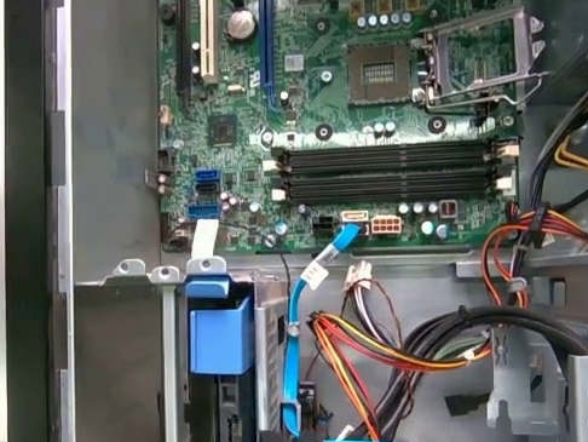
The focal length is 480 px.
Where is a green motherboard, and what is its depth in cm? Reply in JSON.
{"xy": [298, 133], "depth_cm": 33.1}
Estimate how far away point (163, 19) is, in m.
0.345
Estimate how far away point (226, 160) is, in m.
0.340
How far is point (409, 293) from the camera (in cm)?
32.6
